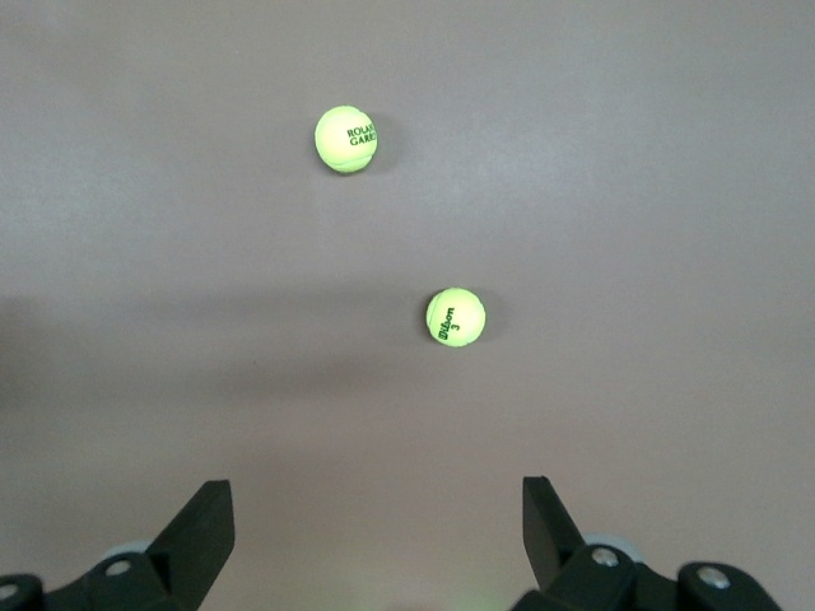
Q1. Teleop here, how wide is the yellow tennis ball @ column 347, row 133 so I can set the jaws? [m] Round it. Leave out the unit.
A1. 0.07

